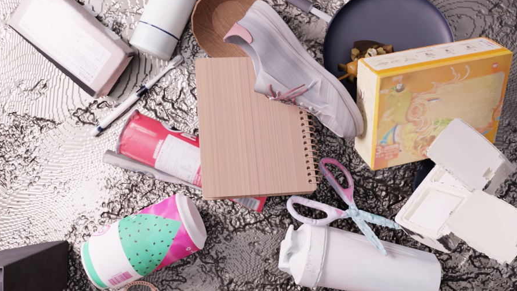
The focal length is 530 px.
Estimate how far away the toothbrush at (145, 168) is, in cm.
80.9
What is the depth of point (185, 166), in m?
0.75
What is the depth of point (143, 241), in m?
0.73
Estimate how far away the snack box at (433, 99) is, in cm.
73.4
